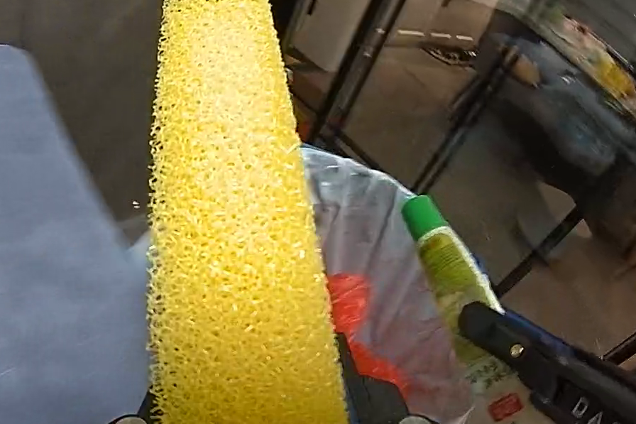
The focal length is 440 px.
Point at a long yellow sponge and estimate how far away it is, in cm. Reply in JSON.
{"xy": [240, 329], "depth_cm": 6.7}
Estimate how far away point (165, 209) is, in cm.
7.7
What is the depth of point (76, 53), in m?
0.654
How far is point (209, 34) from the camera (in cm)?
9.9
